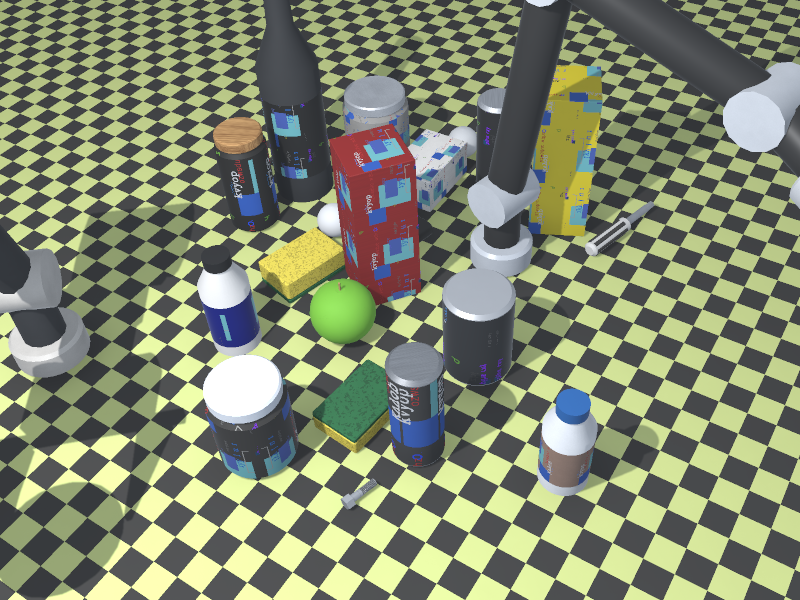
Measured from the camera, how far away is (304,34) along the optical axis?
1.470 m

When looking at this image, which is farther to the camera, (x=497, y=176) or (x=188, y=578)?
(x=497, y=176)

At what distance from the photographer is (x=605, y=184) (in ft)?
3.801

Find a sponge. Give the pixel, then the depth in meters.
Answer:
[302, 265], 1.030 meters

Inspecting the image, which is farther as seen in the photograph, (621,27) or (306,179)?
(306,179)

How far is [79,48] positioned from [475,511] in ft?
3.555

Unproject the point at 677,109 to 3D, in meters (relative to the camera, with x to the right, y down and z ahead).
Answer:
(0.402, -0.276, 1.269)

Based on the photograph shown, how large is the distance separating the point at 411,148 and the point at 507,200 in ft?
0.762

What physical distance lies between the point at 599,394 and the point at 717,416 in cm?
11.9

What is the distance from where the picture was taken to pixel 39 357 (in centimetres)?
94.8

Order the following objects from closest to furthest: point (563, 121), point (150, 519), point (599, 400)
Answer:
point (150, 519) < point (599, 400) < point (563, 121)

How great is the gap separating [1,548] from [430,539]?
0.405m

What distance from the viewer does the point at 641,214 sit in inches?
43.17

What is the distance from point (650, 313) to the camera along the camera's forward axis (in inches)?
39.19

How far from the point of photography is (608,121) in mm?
1257

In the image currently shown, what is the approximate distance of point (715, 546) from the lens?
794mm

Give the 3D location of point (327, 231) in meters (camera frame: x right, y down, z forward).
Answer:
(-0.090, -0.085, 1.089)

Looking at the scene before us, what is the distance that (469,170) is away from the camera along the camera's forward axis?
46.98 inches

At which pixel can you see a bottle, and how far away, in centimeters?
(567,444), 78.0 centimeters
